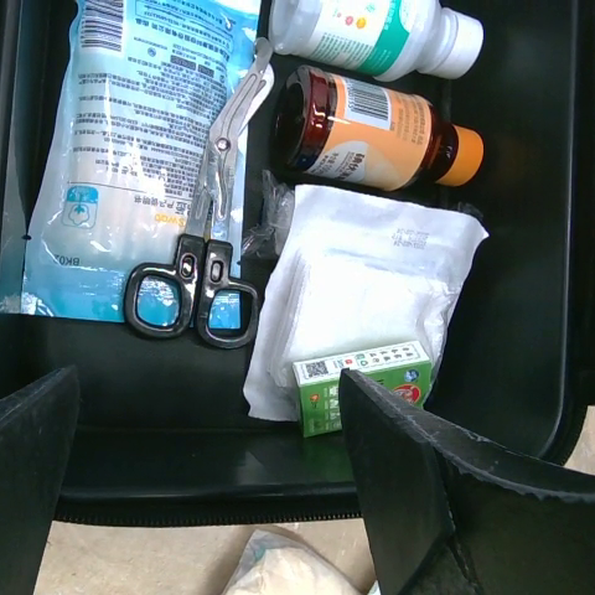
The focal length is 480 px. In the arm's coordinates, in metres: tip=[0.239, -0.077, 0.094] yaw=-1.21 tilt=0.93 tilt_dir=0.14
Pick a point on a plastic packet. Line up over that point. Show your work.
Plastic packet: pixel (155, 71)
Going straight down, the gripper lands at: (168, 364)
Gap right in the picture ≈ -0.010 m
Gap up in the picture ≈ 0.124 m
Picture right, in the arm's axes = (cos(yaw), sin(yaw)) = (cos(-1.21), sin(-1.21)) = (0.353, -0.936)
Picture up, in the arm's axes = (-sin(yaw), cos(yaw)) = (0.936, 0.353)
Move = gap right * picture right + gap up * picture up = -0.010 * (0.353, -0.936) + 0.124 * (0.936, 0.353) = (0.113, 0.053) m
Goal = tip + move = (0.239, -0.077) + (0.113, 0.053) = (0.352, -0.024) m
Length of the move = sqrt(0.113^2 + 0.053^2) = 0.125 m
Lined up before moving (within 0.02 m)? 0.125 >= 0.02, so no
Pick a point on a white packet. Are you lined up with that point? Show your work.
White packet: pixel (397, 241)
Going straight down, the gripper lands at: (168, 364)
Gap right in the picture ≈ 0.095 m
Gap up in the picture ≈ 0.055 m
Picture right, in the arm's axes = (cos(yaw), sin(yaw)) = (cos(-1.21), sin(-1.21)) = (0.353, -0.936)
Picture up, in the arm's axes = (-sin(yaw), cos(yaw)) = (0.936, 0.353)
Move = gap right * picture right + gap up * picture up = 0.095 * (0.353, -0.936) + 0.055 * (0.936, 0.353) = (0.085, -0.070) m
Goal = tip + move = (0.239, -0.077) + (0.085, -0.070) = (0.324, -0.147) m
Length of the move = sqrt(0.085^2 + (-0.070)^2) = 0.110 m
Lined up (within 0.02 m)? 0.110 >= 0.02, so no
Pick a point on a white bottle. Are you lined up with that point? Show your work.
White bottle: pixel (387, 40)
Going straight down, the gripper lands at: (168, 364)
Gap right in the picture ≈ 0.093 m
Gap up in the picture ≈ 0.149 m
Picture right, in the arm's axes = (cos(yaw), sin(yaw)) = (cos(-1.21), sin(-1.21)) = (0.353, -0.936)
Picture up, in the arm's axes = (-sin(yaw), cos(yaw)) = (0.936, 0.353)
Move = gap right * picture right + gap up * picture up = 0.093 * (0.353, -0.936) + 0.149 * (0.936, 0.353) = (0.172, -0.034) m
Goal = tip + move = (0.239, -0.077) + (0.172, -0.034) = (0.411, -0.111) m
Length of the move = sqrt(0.172^2 + (-0.034)^2) = 0.175 m
Lined up (within 0.02 m)? 0.175 >= 0.02, so no
